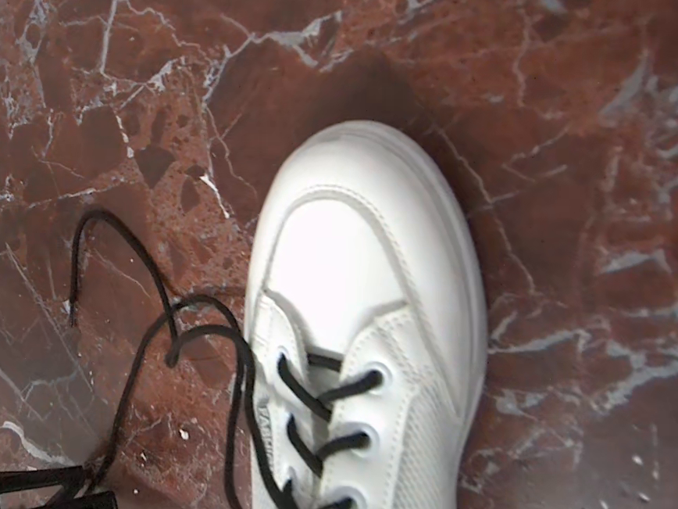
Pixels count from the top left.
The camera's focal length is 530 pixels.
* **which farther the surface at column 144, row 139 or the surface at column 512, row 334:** The surface at column 144, row 139
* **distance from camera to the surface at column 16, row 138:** 35.3 centimeters
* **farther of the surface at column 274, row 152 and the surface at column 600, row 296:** The surface at column 274, row 152
